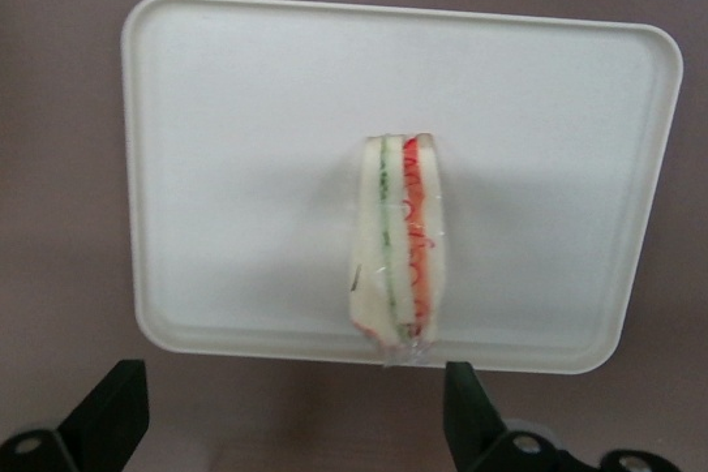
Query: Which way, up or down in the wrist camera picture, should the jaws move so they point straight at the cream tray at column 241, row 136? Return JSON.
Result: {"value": "up"}
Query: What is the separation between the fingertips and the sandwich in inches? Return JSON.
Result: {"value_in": 6.0}
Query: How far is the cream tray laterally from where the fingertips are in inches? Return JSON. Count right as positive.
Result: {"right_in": -2.2}
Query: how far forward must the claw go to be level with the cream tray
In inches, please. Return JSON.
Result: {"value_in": 8.4}
